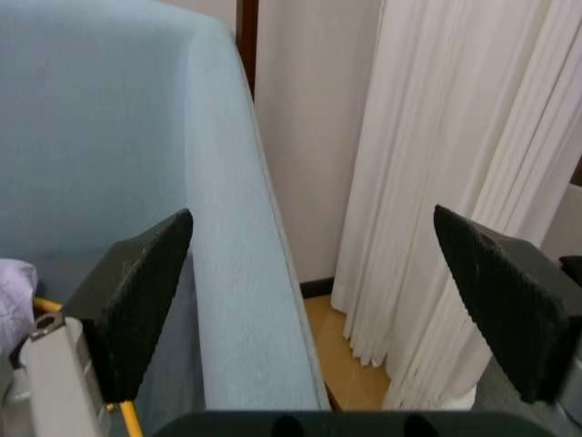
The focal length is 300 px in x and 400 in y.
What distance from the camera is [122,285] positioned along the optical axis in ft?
0.254

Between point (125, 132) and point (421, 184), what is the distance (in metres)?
0.678

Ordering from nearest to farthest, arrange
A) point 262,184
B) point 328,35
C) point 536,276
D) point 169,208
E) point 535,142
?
point 536,276, point 262,184, point 535,142, point 169,208, point 328,35

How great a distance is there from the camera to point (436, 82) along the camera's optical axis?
2.159 ft

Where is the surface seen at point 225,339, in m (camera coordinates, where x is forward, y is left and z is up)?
(0.277, 0.058, -0.084)

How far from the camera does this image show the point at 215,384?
0.272m

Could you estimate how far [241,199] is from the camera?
363mm

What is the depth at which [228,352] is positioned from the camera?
0.883 feet

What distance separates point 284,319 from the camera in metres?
0.290

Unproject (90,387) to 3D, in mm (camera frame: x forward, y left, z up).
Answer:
(63, 43, -27)

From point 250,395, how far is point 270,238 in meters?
0.133

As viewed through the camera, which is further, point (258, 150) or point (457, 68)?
point (457, 68)

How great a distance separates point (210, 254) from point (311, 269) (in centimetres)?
80.7

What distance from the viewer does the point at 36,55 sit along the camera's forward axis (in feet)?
1.662

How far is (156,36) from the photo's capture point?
1.834 feet

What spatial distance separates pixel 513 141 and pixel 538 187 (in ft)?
0.238

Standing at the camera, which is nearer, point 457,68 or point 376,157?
point 457,68

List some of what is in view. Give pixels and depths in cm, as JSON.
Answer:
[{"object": "curtain", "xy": [454, 137], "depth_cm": 64.6}]
